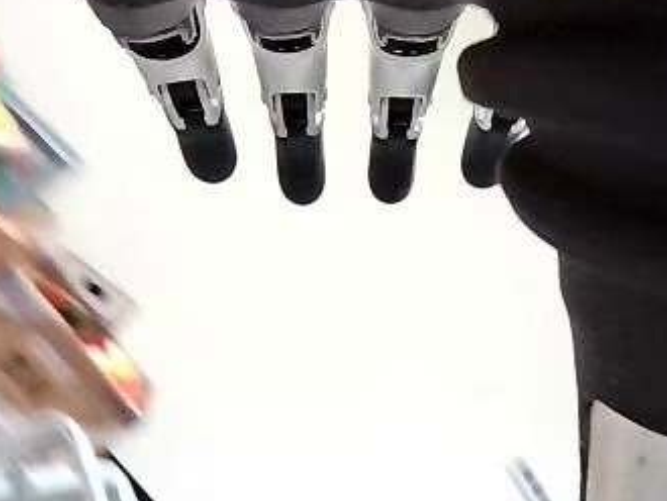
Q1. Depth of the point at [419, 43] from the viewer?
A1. ~13.6 centimetres

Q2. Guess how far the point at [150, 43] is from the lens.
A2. ~11.7 centimetres

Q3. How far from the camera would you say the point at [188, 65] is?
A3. ~13.8 centimetres

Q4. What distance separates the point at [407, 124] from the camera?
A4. ~16.7 centimetres

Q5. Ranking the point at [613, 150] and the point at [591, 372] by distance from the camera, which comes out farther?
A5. The point at [591, 372]

